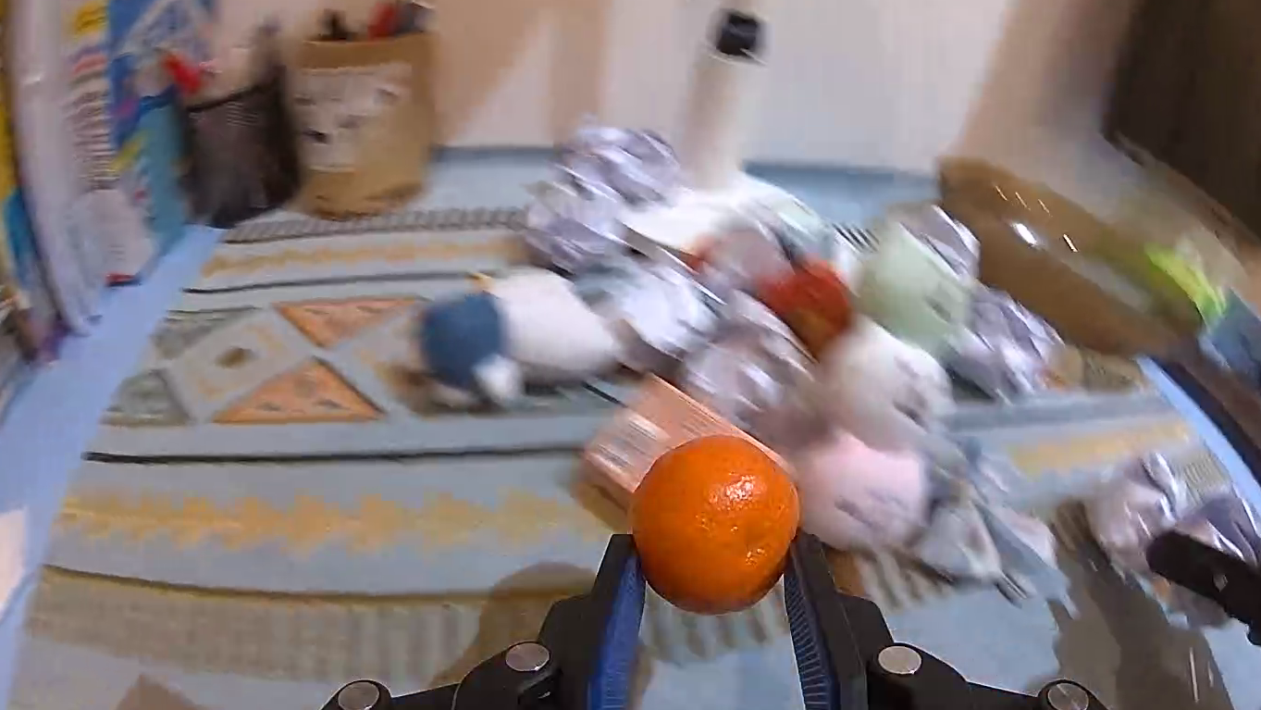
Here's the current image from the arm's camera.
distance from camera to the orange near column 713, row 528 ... 4.2in
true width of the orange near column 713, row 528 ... 1.3in
